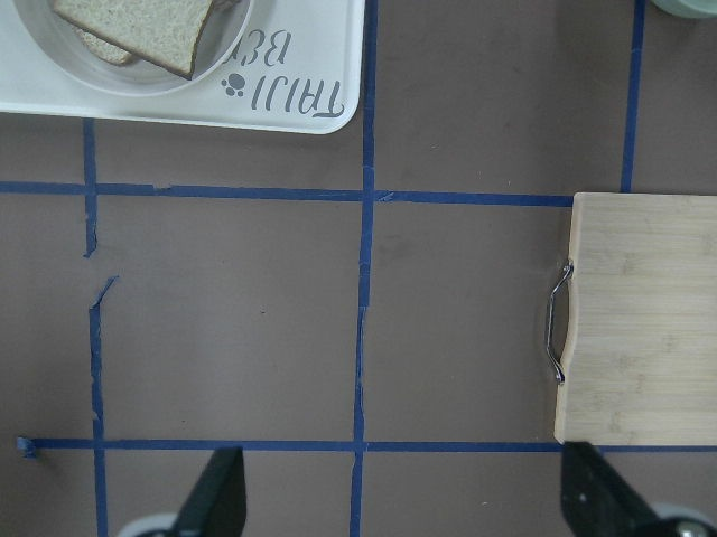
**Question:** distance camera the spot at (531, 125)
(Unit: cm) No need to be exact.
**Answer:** roughly 47 cm

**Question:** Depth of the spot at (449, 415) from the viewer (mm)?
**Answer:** roughly 499 mm

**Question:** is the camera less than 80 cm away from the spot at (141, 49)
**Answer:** yes

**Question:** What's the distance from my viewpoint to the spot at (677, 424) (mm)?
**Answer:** roughly 494 mm

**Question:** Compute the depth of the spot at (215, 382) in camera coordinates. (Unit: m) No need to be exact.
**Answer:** roughly 0.48 m

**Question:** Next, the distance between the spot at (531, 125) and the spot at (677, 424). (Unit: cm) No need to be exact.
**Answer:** roughly 32 cm

